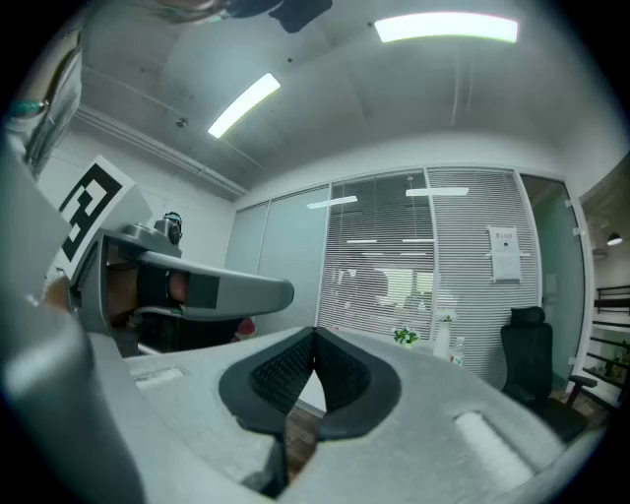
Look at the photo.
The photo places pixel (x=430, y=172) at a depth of 1.28 meters.
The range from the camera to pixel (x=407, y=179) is 1.41 meters.
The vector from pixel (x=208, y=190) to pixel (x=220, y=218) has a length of 0.66 meters.
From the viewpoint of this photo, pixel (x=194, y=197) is 2.39 meters away.
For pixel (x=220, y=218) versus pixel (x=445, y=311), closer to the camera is pixel (x=445, y=311).
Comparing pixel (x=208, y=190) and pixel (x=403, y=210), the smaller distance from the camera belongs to pixel (x=403, y=210).
